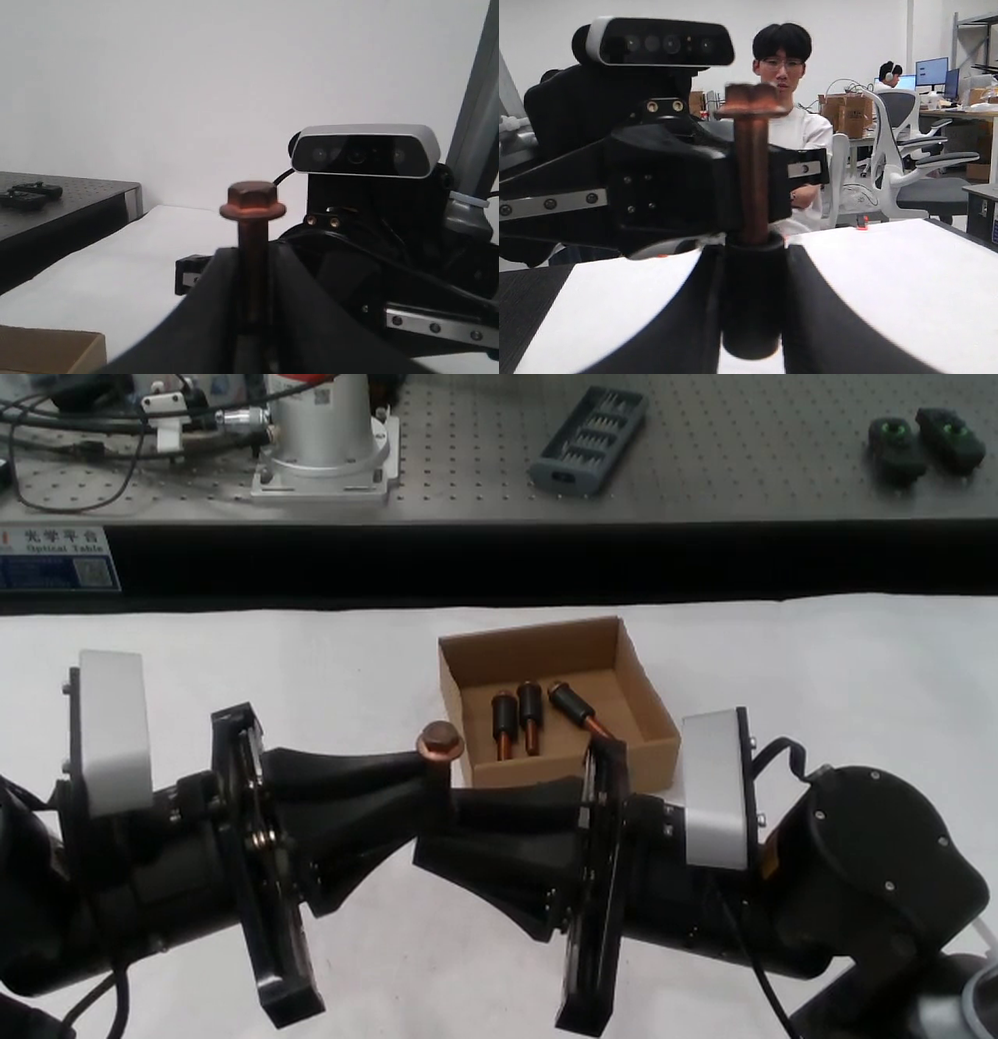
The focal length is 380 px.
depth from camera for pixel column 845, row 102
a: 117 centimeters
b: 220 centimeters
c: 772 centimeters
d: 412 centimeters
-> b
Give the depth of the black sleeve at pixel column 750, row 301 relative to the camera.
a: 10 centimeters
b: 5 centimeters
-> a
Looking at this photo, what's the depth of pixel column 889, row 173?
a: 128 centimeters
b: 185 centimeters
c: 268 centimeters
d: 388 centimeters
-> b
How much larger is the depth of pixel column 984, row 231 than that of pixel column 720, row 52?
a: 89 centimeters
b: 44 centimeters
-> b
